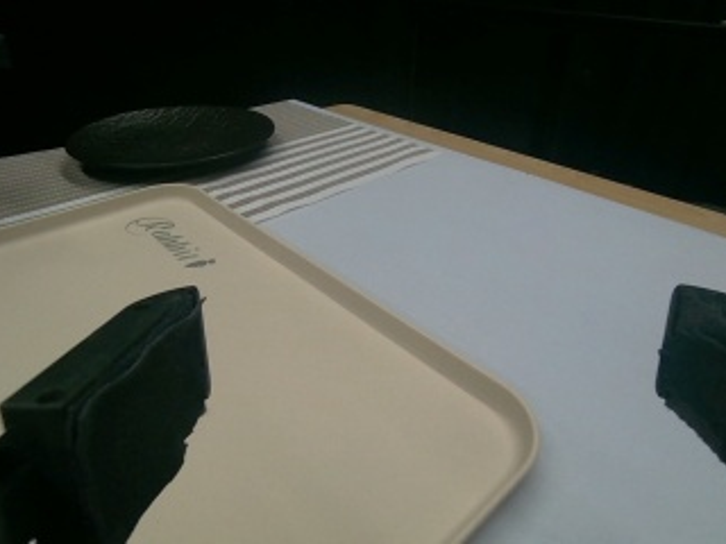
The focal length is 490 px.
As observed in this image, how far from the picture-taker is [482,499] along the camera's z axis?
0.645ft

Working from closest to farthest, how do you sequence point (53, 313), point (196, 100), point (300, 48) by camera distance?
point (53, 313) → point (196, 100) → point (300, 48)

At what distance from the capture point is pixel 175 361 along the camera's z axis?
7.5 cm

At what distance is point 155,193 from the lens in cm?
43.2

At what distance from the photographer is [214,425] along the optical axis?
0.766ft

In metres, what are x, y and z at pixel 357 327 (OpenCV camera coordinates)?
(-0.003, 0.032, 0.289)

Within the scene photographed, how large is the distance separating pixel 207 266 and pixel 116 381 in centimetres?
29.7

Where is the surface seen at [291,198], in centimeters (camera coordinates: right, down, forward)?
(-6.4, -6.6, 44.6)

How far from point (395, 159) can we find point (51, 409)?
0.494 m

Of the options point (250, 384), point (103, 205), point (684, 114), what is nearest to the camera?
point (250, 384)

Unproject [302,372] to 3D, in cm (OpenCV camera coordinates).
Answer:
(-3.1, 5.3, 26.1)

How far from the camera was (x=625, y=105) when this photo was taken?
137.7cm

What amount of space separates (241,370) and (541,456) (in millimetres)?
154

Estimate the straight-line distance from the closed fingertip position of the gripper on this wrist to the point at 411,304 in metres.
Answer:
0.203

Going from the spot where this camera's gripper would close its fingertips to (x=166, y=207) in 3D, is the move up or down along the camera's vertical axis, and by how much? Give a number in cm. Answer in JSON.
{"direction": "up", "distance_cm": 6.1}

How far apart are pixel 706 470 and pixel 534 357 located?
0.094 meters

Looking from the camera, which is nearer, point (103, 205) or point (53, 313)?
point (53, 313)

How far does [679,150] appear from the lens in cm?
137.4

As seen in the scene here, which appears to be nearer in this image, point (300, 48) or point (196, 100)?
point (196, 100)

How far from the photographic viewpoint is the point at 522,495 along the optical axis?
203mm

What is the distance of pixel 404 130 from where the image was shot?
2.065 feet

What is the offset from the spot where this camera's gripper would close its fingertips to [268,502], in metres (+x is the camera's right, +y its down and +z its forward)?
(-0.052, 0.087, 0.089)

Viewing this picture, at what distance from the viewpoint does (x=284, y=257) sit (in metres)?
0.346

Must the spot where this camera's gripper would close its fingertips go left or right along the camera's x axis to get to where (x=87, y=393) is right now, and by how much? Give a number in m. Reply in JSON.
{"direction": "left", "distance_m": 0.046}

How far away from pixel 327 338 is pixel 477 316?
94mm

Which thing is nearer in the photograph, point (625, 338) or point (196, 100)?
point (625, 338)
